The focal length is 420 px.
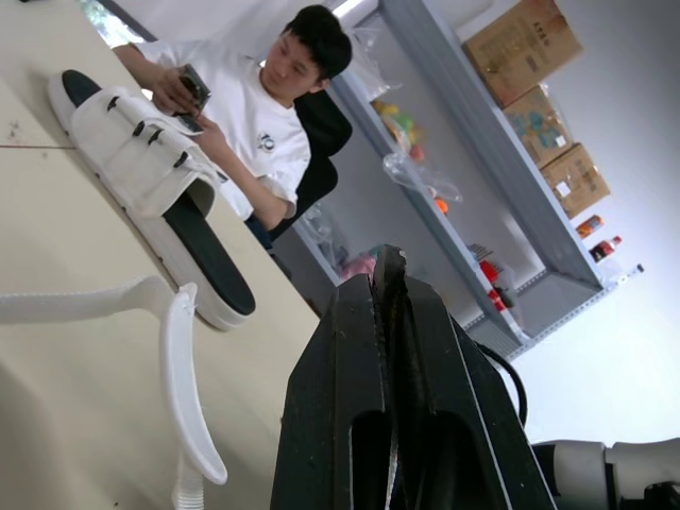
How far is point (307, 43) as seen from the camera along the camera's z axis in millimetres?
1029

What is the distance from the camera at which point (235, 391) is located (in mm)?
317

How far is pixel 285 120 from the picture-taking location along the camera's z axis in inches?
45.65

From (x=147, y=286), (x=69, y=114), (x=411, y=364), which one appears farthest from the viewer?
(x=69, y=114)

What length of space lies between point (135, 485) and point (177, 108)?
0.841 meters

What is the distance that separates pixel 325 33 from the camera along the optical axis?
40.76 inches

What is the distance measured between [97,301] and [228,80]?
1.034 meters

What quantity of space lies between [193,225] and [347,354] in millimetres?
336

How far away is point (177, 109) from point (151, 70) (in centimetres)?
10.3

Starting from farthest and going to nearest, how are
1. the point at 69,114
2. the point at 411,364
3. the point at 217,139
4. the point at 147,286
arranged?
the point at 217,139, the point at 69,114, the point at 147,286, the point at 411,364

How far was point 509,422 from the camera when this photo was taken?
61mm

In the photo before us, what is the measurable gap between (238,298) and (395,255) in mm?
298

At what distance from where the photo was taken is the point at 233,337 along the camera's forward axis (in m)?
0.370

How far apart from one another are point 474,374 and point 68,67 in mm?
493

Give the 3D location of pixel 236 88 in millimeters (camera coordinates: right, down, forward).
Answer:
(-271, -431, 1068)

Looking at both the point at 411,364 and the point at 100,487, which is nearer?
the point at 411,364

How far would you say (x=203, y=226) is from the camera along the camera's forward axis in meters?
0.393

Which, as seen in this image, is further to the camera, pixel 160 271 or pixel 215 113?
pixel 215 113

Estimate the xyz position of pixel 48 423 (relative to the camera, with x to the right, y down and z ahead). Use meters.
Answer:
(-0.119, 0.068, 0.167)

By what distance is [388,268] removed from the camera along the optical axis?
82mm

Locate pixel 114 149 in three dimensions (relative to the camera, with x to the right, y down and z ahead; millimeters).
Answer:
(-176, -83, 319)

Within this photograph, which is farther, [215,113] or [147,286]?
[215,113]

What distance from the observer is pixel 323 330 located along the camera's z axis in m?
0.076
